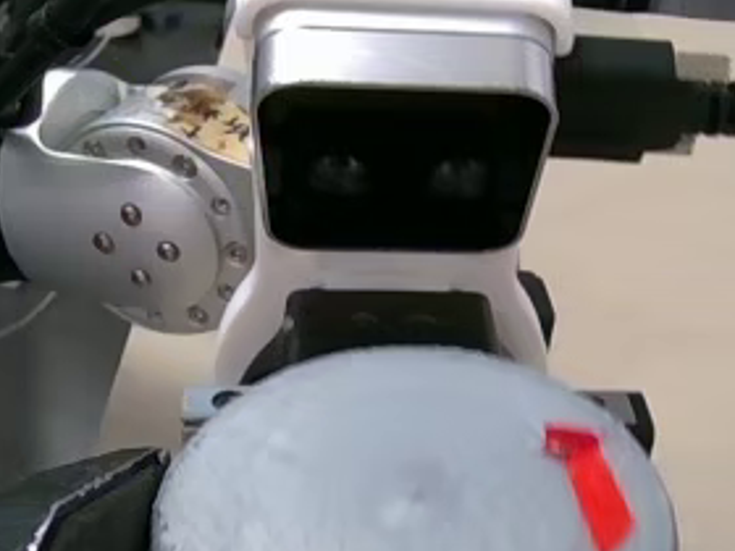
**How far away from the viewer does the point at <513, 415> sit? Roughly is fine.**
Roughly 10 centimeters

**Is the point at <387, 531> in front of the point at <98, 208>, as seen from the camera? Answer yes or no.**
Yes

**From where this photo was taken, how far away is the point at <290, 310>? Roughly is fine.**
Roughly 17 centimeters

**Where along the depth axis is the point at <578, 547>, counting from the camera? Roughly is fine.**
Roughly 8 centimeters

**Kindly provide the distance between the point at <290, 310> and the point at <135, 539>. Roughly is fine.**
Roughly 9 centimeters

